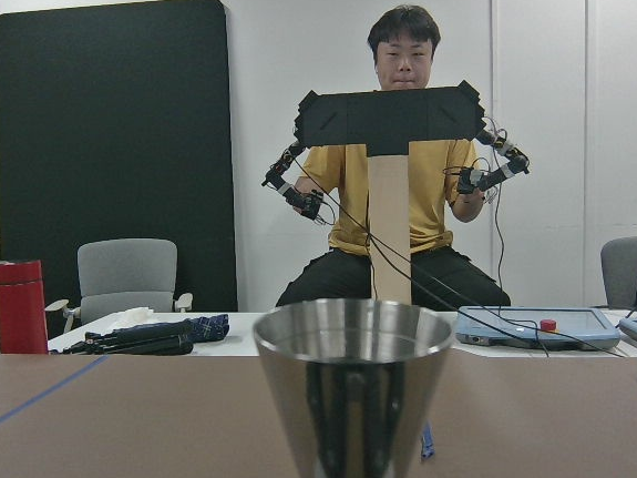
1. Measure the straight-line distance from pixel column 409, row 42 to pixel column 137, row 175. (in m) Format: JSON
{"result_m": 1.48}
2. Is pixel column 137, row 175 or pixel column 409, row 42 the nearer one? Format: JSON
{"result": "pixel column 409, row 42"}
3. Compute the depth of pixel column 222, row 278 in camera coordinates. (in m) Format: JSON
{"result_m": 2.46}
